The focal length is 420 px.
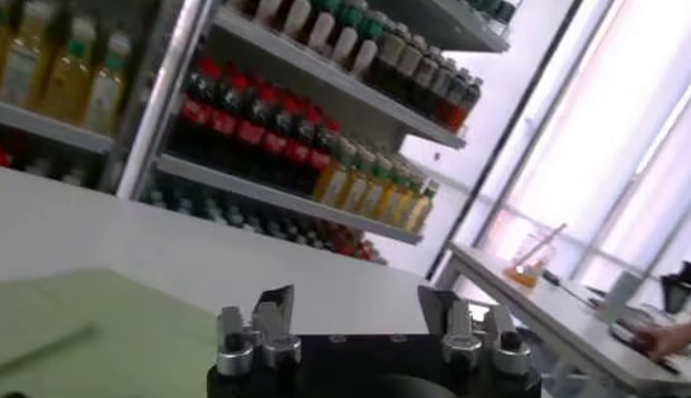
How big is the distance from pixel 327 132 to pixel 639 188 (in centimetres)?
281.0

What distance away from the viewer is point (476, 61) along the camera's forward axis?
6.504ft

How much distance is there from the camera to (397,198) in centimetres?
132.9

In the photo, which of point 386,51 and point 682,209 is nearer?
point 386,51

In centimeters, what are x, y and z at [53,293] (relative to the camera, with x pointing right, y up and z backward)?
(-21.5, -6.9, -30.0)

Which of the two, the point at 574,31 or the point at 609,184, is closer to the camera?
the point at 574,31

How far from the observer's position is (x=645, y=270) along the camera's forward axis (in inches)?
132.81

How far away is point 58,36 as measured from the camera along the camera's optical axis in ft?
2.71

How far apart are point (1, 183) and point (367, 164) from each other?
933 millimetres

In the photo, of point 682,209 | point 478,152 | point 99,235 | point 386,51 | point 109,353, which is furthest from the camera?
point 682,209

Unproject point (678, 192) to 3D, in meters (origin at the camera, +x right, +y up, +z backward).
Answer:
(2.496, 0.053, -3.179)

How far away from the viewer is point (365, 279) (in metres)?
0.65

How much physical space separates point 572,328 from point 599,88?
2.07 meters

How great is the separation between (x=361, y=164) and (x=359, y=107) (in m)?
0.39

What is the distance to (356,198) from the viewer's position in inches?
49.67

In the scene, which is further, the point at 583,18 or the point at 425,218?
the point at 583,18

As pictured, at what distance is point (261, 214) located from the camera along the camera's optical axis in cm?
133.0

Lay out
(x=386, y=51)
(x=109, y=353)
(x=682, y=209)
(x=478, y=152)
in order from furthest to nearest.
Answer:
(x=682, y=209), (x=478, y=152), (x=386, y=51), (x=109, y=353)

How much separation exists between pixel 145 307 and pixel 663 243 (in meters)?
4.04

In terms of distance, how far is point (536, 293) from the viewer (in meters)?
1.18

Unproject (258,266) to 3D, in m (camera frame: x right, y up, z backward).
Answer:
(-0.107, -0.082, -0.508)

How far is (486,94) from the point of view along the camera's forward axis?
6.976ft

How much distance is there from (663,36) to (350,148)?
2.50 meters
